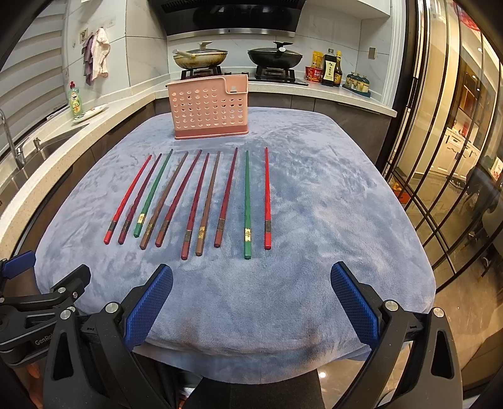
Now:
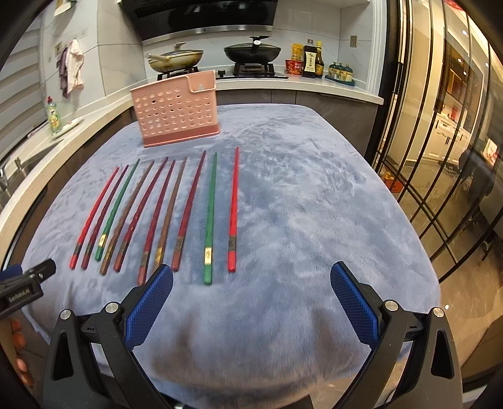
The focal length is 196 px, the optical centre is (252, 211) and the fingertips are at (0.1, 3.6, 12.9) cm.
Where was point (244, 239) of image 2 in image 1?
[277, 224]
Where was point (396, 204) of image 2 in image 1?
[401, 209]
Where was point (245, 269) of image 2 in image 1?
[279, 248]
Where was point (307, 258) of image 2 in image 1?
[328, 242]
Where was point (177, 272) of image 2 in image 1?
[219, 248]
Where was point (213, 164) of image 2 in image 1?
[245, 160]
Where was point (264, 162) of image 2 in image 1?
[291, 163]
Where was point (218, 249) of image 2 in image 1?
[255, 231]
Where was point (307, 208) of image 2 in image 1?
[328, 204]
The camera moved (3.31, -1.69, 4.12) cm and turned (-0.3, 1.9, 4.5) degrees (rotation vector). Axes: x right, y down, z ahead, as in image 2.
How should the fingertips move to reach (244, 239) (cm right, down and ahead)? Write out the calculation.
In image 1: (277, 224)
Lens distortion: small
With the camera's turn undone = (277, 224) rotated by (0.3, -1.9, -4.5) degrees = (271, 221)
Disparity in x = 271 - 244 = 27 px
Pixels from centre = 271 - 252 = 19 px
Depth = (focal length * move right - pixels from centre * move ahead) / disparity = (196 * 3.31 - 19 * 4.12) / 27 = (648.76 - 78.28) / 27 = 570.48 / 27 = 21.1 cm
Right of the camera = (x - centre x) * depth / focal length = (244 - 252) * 21.1 / 196 = -0.9 cm
Down from the camera = (y - centre y) * depth / focal length = (239 - 211) * 21.1 / 196 = 3.0 cm
From the fingertips = (right, down, depth) - fingertips = (-0.9, 3.0, 21.1) - (0.1, 3.6, 12.9) = (-1.0, -0.6, 8.2) cm
If I closed now, would that point be between the fingertips? no
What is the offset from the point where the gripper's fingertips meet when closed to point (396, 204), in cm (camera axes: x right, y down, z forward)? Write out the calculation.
In image 1: (401, 209)
Lens distortion: too large to triangulate
Estimated depth: about 23.8 cm
Right of the camera: about 21.9 cm
Down from the camera: about -1.0 cm
From the fingertips = (right, down, depth) - fingertips = (21.9, -1.0, 23.8) - (0.1, 3.6, 12.9) = (21.8, -4.6, 10.9) cm
If I closed now, would that point be between the fingertips? no
